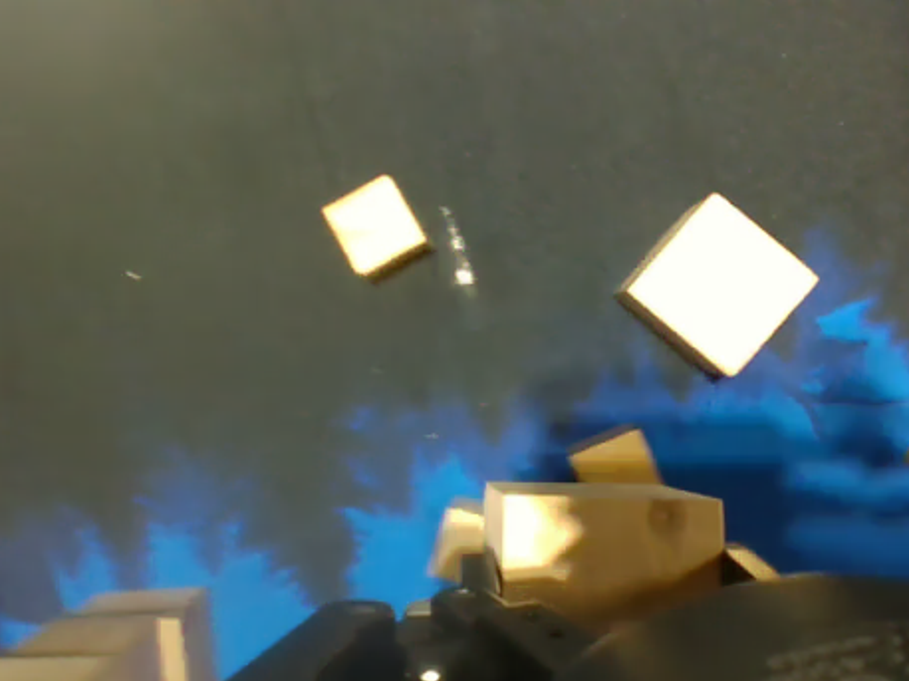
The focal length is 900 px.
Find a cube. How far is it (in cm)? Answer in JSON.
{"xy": [370, 217], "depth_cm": 36.0}
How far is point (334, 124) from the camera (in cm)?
38.8
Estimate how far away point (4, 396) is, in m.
0.401
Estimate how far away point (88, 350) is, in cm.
39.8
